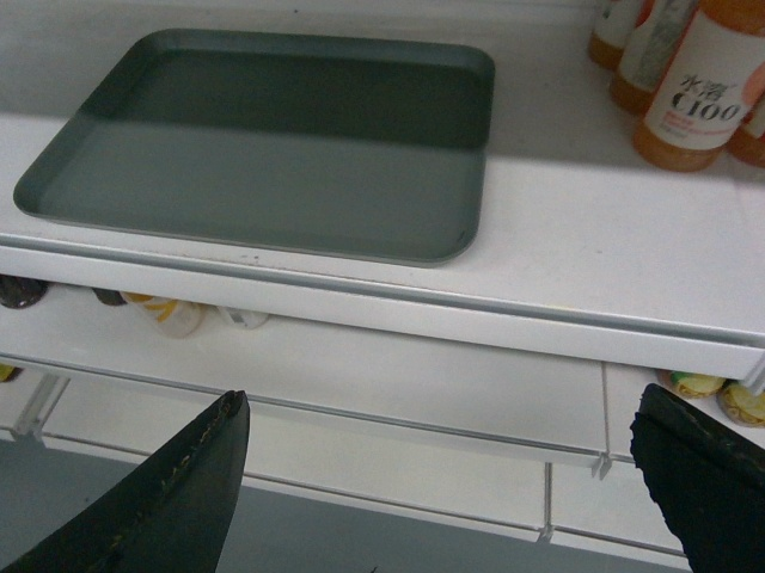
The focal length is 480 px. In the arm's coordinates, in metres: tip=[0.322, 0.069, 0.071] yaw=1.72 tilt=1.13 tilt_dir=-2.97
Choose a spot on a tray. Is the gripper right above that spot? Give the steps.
Tray: pixel (306, 143)
Spot straight below the gripper: (423, 527)
Gap right in the image ≈ -0.088 m
Gap up in the image ≈ 0.282 m
Image right, in the arm's axes = (cos(yaw), sin(yaw)) = (cos(1.72), sin(1.72)) = (-0.149, 0.989)
Image up, in the arm's axes = (-sin(yaw), cos(yaw)) = (-0.989, -0.149)
Move = gap right · image right + gap up · image up = -0.088 · (-0.149, 0.989) + 0.282 · (-0.989, -0.149) = (-0.266, -0.129) m
New position = tip + move = (0.322, 0.069) + (-0.266, -0.129) = (0.056, -0.060) m
Length of the move = √((-0.266)² + (-0.129)²) = 0.296 m
Lined up (within 0.02 m)? 0.296 ≥ 0.02, so no
